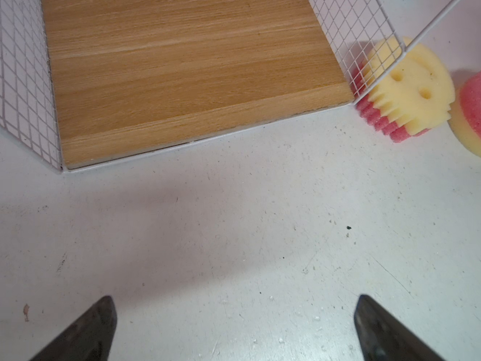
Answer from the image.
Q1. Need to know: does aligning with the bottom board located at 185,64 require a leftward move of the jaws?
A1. yes

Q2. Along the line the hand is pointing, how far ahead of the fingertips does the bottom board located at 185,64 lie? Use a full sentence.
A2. The forward distance from the fingertips along the tool axis to the bottom board located at 185,64 is 20.2 centimetres.

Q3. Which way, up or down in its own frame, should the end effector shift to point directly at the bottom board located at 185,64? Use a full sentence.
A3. For pointing at the bottom board located at 185,64, the required vertical shift in the gripper frame is up.

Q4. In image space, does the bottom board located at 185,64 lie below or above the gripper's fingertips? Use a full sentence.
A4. The bottom board located at 185,64 appears above the gripper's fingertips in the image.

